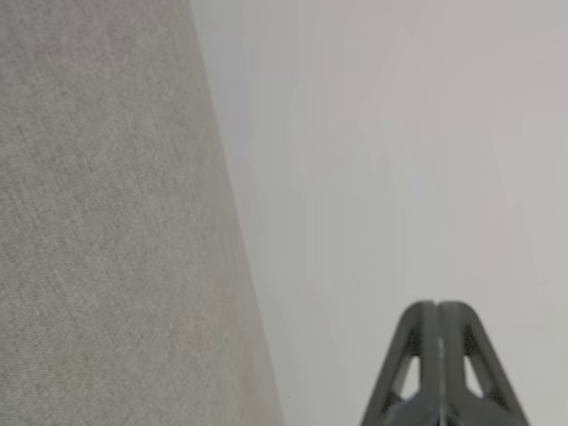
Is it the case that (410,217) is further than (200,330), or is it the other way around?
(410,217)

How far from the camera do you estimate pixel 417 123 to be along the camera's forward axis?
539 millimetres

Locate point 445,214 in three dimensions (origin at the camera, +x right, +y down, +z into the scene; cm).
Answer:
(15.7, 0.1, 57.2)

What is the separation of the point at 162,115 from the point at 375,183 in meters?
0.289

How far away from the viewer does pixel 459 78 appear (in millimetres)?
510

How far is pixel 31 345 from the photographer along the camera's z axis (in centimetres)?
22.7

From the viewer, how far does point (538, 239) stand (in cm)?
55.4

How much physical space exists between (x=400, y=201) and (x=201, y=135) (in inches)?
9.95

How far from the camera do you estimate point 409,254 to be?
605 millimetres

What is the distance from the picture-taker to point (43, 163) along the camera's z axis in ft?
0.786

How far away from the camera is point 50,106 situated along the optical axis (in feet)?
0.807

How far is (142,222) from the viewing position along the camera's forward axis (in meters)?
0.301

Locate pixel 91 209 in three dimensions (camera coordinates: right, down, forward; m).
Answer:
(-0.074, -0.001, 0.265)

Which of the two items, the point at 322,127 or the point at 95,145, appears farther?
the point at 322,127

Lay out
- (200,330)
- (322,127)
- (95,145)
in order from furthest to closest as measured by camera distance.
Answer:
(322,127) > (200,330) > (95,145)

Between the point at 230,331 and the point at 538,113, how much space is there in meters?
0.321

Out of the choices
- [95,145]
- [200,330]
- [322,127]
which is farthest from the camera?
[322,127]

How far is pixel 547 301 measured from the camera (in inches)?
23.02

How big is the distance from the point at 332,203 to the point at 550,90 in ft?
0.774

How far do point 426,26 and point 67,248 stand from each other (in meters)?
0.364

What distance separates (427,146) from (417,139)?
1.1 centimetres

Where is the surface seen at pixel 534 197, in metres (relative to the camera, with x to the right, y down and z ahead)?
(0.236, -0.016, 0.536)
